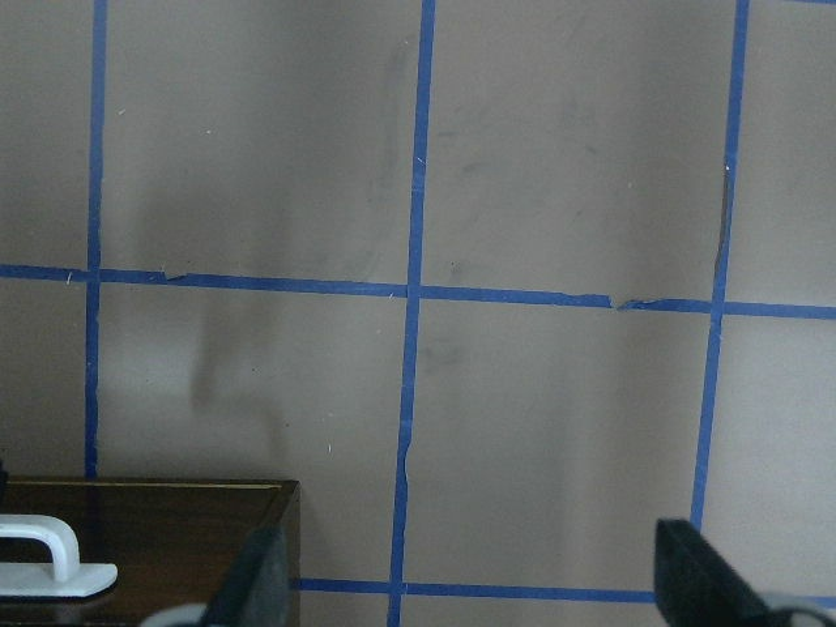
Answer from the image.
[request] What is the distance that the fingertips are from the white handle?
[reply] 0.258 meters
